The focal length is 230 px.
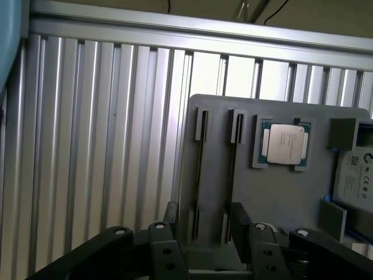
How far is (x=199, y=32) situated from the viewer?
0.835 feet

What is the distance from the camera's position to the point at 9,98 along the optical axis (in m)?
0.25

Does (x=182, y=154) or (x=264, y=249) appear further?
(x=182, y=154)

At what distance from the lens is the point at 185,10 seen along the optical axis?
105.2cm

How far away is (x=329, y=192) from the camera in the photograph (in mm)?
264

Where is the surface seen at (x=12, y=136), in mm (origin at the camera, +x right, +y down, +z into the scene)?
(-196, -7, 256)

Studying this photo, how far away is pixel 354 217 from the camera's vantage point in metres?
0.23

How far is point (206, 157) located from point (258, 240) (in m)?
0.17

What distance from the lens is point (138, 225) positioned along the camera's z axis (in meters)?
0.27

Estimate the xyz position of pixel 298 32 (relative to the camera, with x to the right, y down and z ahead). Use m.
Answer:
(0.127, -0.124, 0.257)

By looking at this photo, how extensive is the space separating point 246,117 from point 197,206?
0.353 feet

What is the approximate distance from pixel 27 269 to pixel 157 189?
17.7cm

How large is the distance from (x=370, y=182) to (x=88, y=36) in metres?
0.32

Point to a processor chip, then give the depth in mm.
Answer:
(284, 145), 244 mm

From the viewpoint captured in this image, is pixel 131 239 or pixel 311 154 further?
pixel 311 154

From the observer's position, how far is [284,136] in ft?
0.80

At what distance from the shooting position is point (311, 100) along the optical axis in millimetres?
263

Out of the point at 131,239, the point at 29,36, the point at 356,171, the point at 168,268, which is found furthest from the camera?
the point at 29,36

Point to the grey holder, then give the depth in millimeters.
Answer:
(274,192), 261 millimeters
